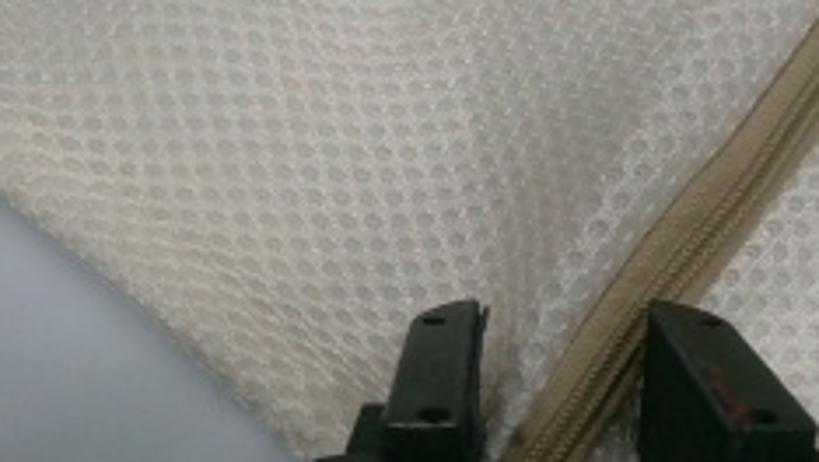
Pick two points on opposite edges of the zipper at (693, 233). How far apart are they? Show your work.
True span ≈ 1.1 cm
Edges: (665, 214), (728, 258)
Span in the image = sqrt((728 - 665)^2 + (258 - 214)^2) = 77 px
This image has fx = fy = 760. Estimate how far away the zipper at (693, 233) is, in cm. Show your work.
Distance = focal length * true span / span in the image = 760 * 1.1 / 77 = 10.9 cm
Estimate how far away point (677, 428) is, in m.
0.082
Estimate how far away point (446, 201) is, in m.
0.111
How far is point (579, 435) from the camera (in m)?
0.094
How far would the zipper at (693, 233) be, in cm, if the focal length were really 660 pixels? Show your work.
Distance = focal length * true span / span in the image = 660 * 1.1 / 77 = 9.4 cm
